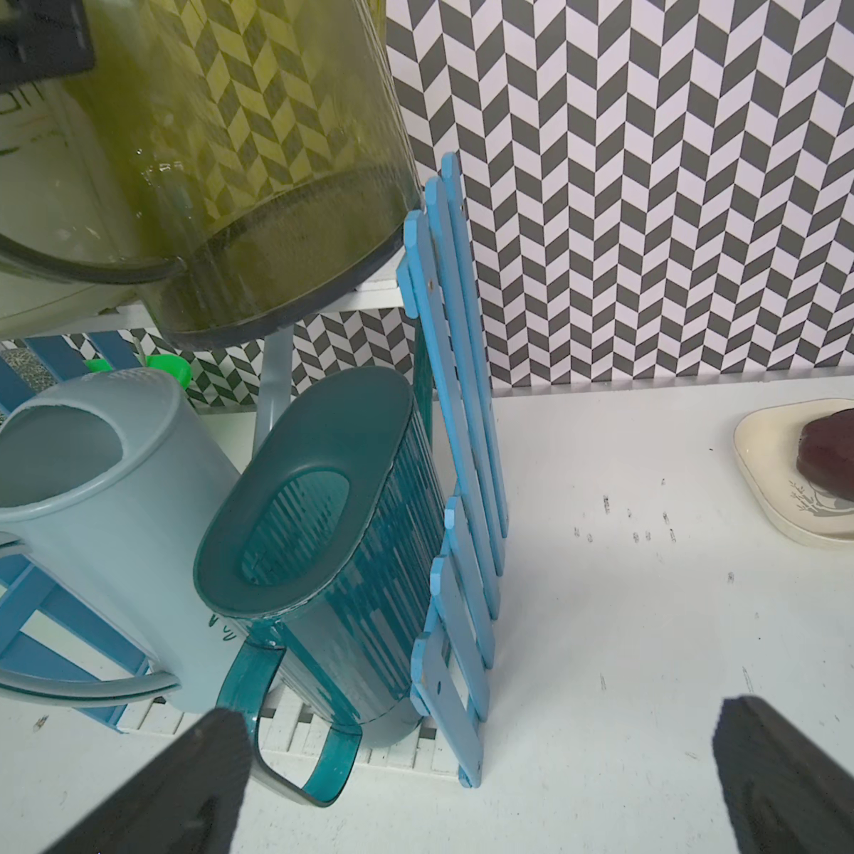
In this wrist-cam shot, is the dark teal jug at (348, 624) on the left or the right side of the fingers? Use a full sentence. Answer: For alignment with the dark teal jug at (348, 624), the direction of travel is left.
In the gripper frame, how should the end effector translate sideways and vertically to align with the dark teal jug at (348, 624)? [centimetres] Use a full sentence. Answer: The in-plane displacement from the gripper axis to the dark teal jug at (348, 624) amounts to 4.1 cm left and 8.7 cm down.
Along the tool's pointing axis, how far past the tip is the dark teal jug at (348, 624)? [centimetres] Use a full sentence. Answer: For the fingertips to be even with the dark teal jug at (348, 624), the arm must advance 10.3 cm.
